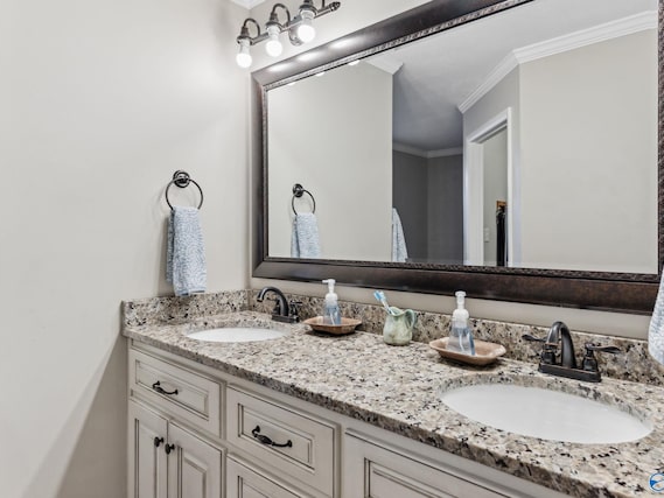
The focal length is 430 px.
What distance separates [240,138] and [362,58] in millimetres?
733

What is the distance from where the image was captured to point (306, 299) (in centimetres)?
183

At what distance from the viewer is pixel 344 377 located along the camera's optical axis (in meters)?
1.07

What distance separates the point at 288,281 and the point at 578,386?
1.25 metres

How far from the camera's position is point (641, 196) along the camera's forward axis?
1041 mm

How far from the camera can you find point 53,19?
154cm

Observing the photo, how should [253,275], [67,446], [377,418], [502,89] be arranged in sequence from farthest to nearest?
[253,275]
[67,446]
[502,89]
[377,418]

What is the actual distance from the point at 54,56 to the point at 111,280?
82 centimetres

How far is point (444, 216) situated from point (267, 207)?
0.92 meters

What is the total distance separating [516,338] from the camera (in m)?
1.22

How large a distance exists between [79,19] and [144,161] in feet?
1.76

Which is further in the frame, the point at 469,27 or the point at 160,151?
the point at 160,151

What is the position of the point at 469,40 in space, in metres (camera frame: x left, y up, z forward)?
(-0.44, 0.67, 1.37)

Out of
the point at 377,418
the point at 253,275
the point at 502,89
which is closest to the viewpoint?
the point at 377,418

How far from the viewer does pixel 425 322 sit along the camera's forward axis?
4.69ft

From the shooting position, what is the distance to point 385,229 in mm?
1622

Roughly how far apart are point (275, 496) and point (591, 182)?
1.14m

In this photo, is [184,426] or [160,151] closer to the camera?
[184,426]

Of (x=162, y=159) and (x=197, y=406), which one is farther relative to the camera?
(x=162, y=159)

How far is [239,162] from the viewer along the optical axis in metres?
2.10

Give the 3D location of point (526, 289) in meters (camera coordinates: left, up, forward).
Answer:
(-0.56, -0.12, 1.22)

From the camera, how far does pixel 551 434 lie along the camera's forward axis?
0.94 meters

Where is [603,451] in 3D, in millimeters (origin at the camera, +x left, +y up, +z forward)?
(-437, -326, 677)
